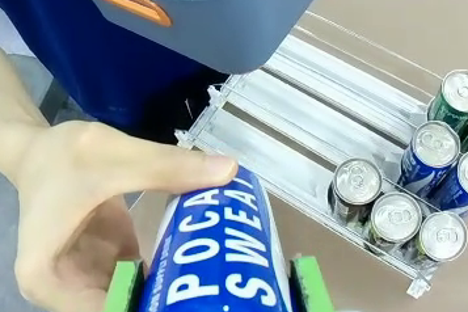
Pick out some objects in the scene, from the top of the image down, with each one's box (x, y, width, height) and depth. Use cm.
- metal can rack: [177, 12, 265, 286], 64.1 cm
- blue and silver can: [399, 121, 61, 76], 44.9 cm
- black and silver can: [329, 159, 54, 64], 47.3 cm
- black and silver can: [367, 191, 55, 59], 45.0 cm
- black and silver can: [405, 212, 63, 55], 43.1 cm

